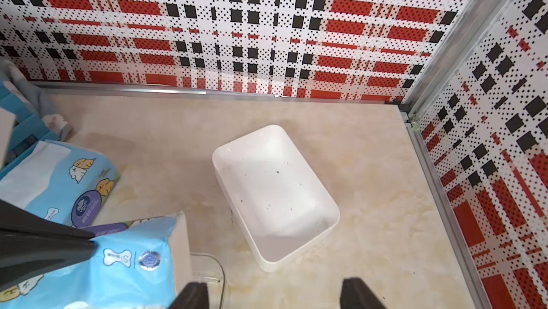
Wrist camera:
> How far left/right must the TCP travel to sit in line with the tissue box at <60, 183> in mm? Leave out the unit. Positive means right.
-289
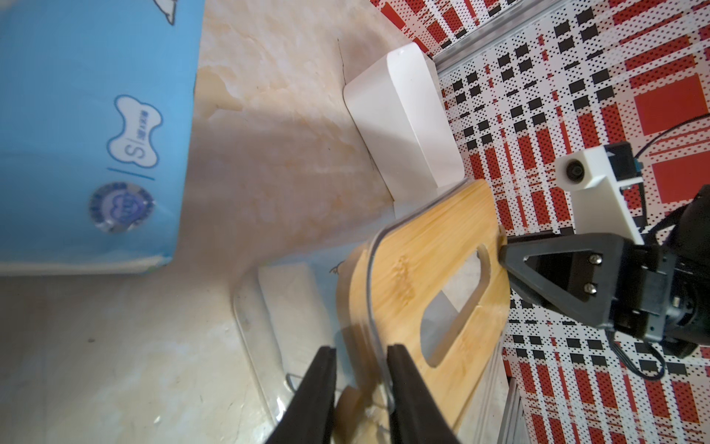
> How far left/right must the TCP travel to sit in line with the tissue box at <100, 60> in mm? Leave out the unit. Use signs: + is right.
-83
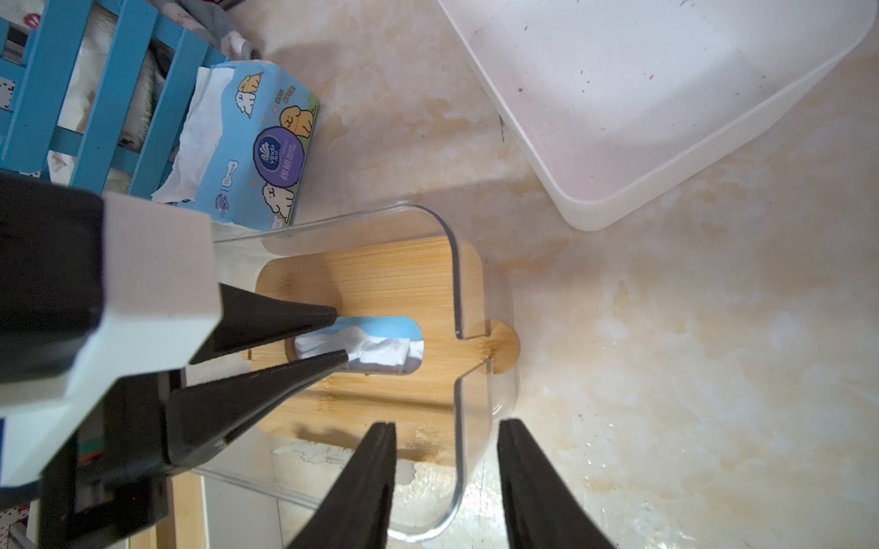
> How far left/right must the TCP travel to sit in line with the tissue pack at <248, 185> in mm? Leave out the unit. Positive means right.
-170
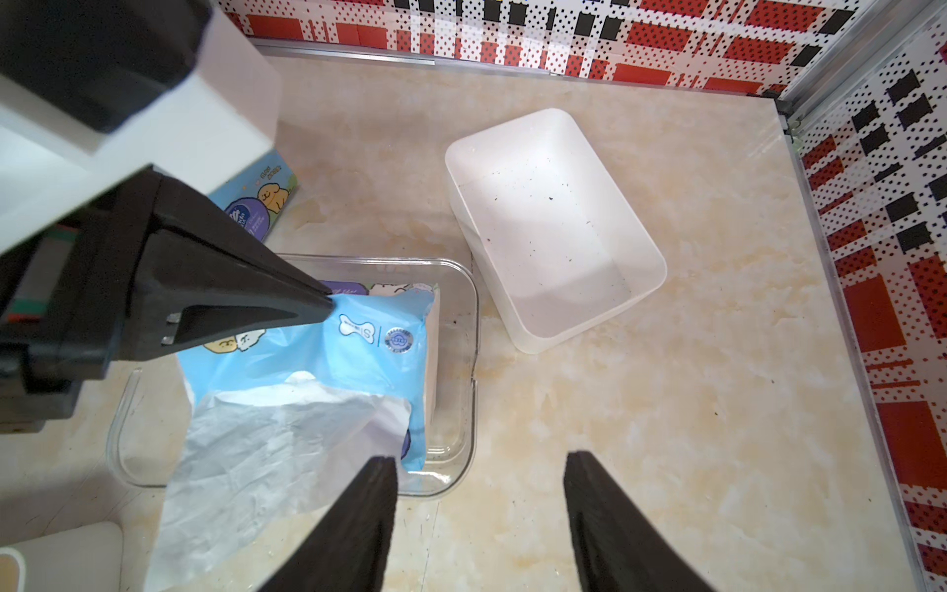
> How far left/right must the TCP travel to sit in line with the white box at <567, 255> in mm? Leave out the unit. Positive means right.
+86
